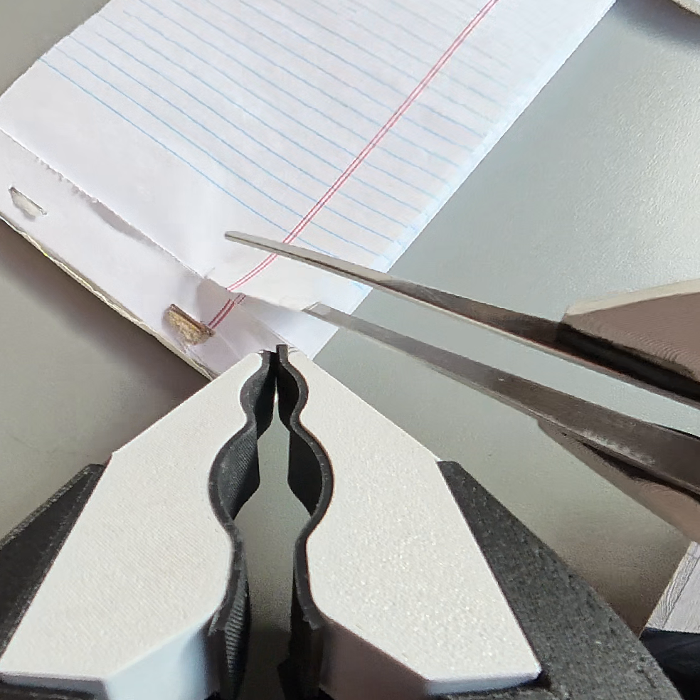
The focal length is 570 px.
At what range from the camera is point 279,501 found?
0.144 m

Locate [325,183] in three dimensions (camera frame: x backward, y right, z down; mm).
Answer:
(-183, -10, -50)

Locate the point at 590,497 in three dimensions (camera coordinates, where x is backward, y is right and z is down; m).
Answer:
(-0.156, 0.061, 0.040)

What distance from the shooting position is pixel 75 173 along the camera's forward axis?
0.561 feet

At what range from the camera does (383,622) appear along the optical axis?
0.068 metres

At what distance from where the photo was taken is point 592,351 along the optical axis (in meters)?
0.107

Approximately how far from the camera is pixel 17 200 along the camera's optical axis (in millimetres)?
165

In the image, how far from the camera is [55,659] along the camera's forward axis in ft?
0.194

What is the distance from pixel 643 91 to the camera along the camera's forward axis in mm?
216

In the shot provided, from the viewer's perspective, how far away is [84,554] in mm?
73

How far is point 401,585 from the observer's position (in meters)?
0.073
